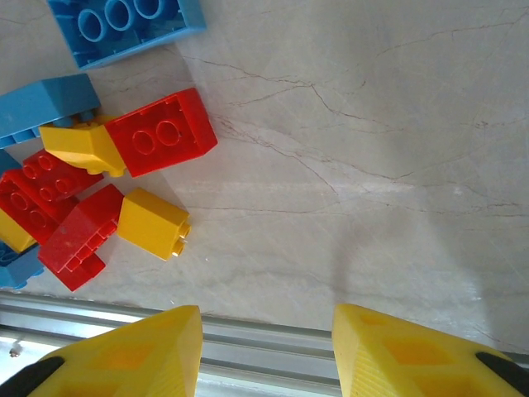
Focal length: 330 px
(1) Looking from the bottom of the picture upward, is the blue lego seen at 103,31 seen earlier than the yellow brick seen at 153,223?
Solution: no
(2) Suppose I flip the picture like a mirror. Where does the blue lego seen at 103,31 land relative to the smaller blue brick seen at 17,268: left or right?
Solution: left
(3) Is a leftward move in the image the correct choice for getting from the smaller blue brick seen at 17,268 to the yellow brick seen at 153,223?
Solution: no
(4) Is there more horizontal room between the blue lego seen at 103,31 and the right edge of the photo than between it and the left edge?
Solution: yes
